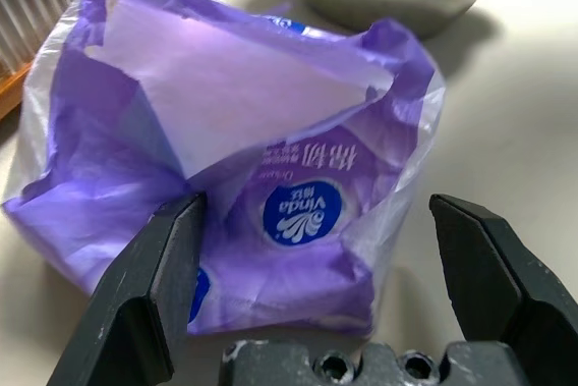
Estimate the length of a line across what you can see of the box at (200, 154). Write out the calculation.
Physical size ≈ 11.1 cm
Edge pixels: (23, 109), (408, 207)
Size in the image = √((408 − 23)² + (207 − 109)²) = 397 px
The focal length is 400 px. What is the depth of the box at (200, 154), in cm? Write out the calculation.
Depth = focal length × physical size ÷ size in the image = 400 × 11.1 ÷ 397 = 11.2 cm
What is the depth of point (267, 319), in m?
0.096
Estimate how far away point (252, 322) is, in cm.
9.7
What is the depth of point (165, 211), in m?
0.090
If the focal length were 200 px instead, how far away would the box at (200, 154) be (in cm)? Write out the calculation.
Depth = focal length × physical size ÷ size in the image = 200 × 11.1 ÷ 397 = 5.6 cm
